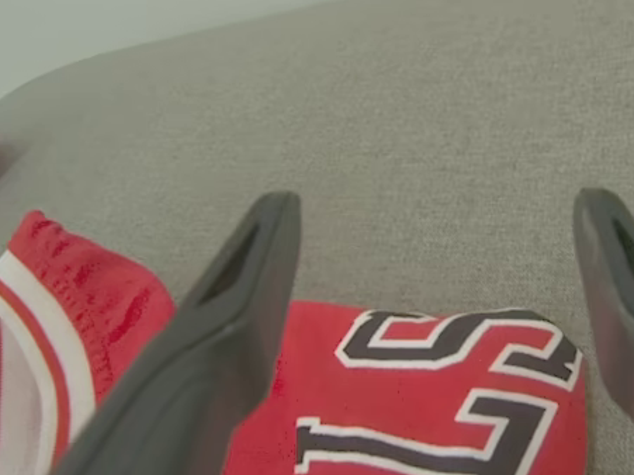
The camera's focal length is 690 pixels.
### Estimate depth: the jersey @ column 406, row 463. Give it in millimeters.
roughly 164 mm

### What distance is the spot at pixel column 522, row 302 from the camera at? Give it in millimeters.
roughly 200 mm

### how far the spot at pixel column 333, row 461 from the spot at pixel column 203, row 340
Give it in millimeters.
roughly 99 mm

### Is the spot at pixel column 203, row 340 further back in the scene than the spot at pixel column 328, row 444?
no

### What's the depth to the spot at pixel column 272, row 115? Give it in millimeters.
roughly 343 mm

### Please tell me the depth of the spot at pixel column 203, row 419 as seen from the camera. Give it in millimeters.
roughly 80 mm

### I'd like the distance from the camera to the spot at pixel column 333, row 461. Give it in millimeters.
roughly 173 mm

### Estimate the camera's range to the spot at pixel column 529, row 440. Give it in millimeters.
roughly 156 mm

